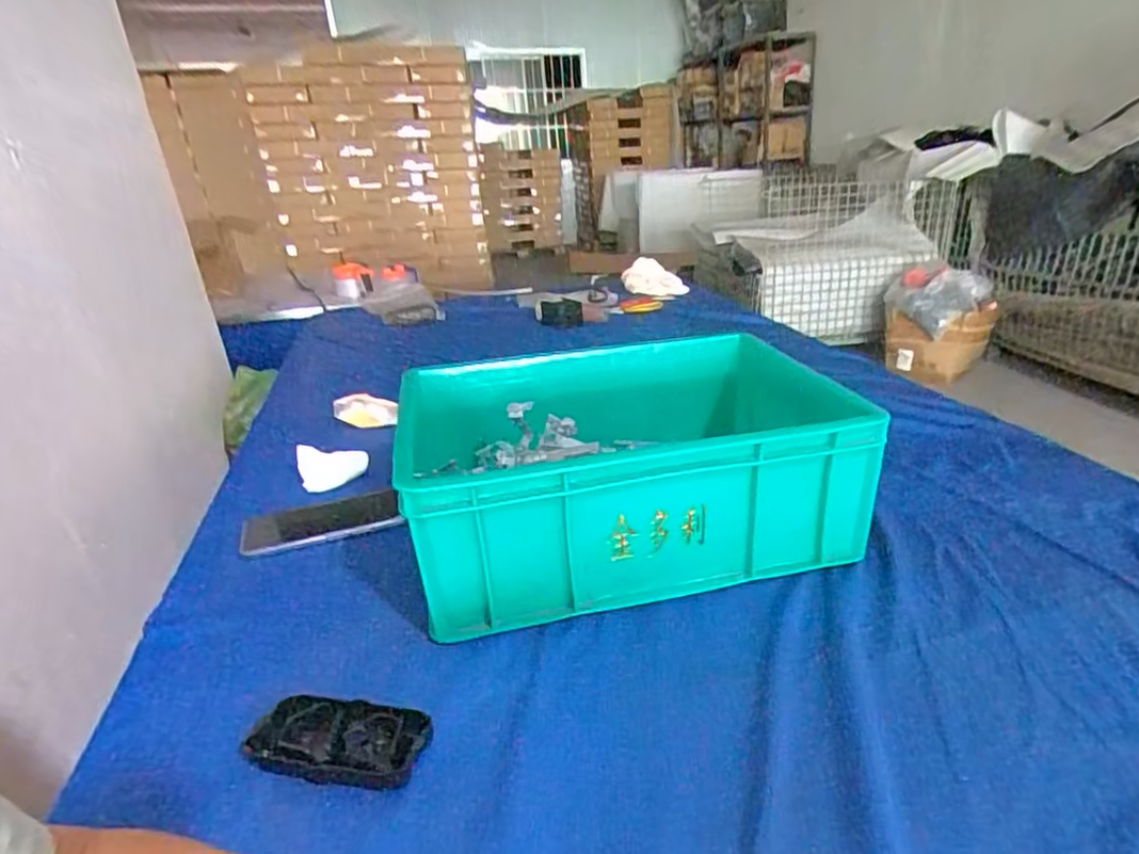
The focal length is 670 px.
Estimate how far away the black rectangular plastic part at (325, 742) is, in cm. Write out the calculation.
Endpoints: (249, 732), (424, 750)
Real size ≈ 11.3 cm
Size in pixels = √((424 - 249)² + (750 - 732)²) = 176 px
Depth = focal length × real size / size in pixels = 670 × 11.3 / 176 = 43.0 cm
